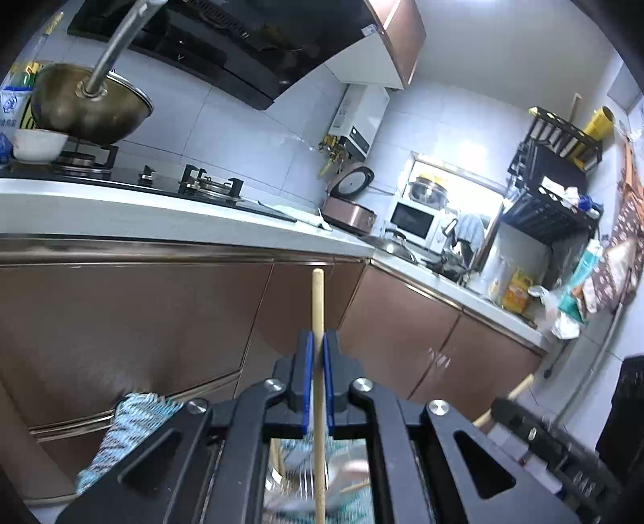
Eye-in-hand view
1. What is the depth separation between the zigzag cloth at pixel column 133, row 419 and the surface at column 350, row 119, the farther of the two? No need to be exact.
924 millimetres.
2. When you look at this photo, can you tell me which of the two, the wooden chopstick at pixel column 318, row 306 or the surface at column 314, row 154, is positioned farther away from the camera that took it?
Farther: the surface at column 314, row 154
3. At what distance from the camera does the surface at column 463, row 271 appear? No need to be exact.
1138 millimetres or so.
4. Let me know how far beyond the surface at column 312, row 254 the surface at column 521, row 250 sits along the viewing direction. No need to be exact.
That's about 480 millimetres.
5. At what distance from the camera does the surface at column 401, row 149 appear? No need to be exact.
I'd estimate 1462 millimetres.
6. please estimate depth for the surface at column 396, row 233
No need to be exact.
Roughly 1105 millimetres from the viewpoint.
